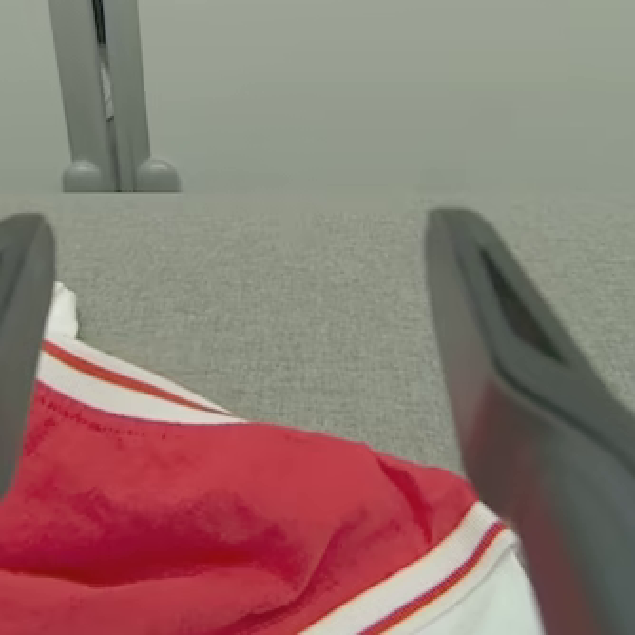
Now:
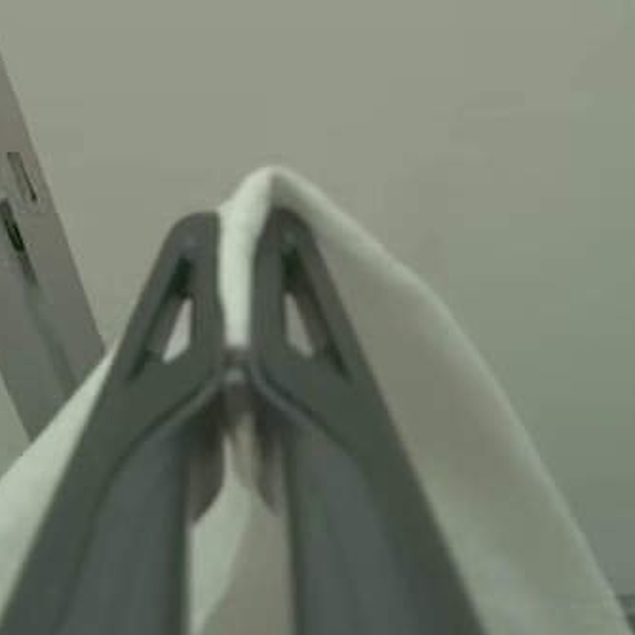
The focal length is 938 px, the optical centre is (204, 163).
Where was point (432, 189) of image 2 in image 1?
out of view
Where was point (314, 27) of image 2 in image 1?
out of view
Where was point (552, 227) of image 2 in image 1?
out of view
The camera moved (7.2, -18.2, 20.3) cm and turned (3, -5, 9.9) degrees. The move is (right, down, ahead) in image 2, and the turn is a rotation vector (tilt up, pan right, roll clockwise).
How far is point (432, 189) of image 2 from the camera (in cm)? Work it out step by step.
Match in image 1: out of view, so can't triangulate
Depth by eye: about 56.1 cm
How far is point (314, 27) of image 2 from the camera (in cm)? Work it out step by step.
Match in image 1: out of view, so can't triangulate
Depth by eye: about 53.1 cm
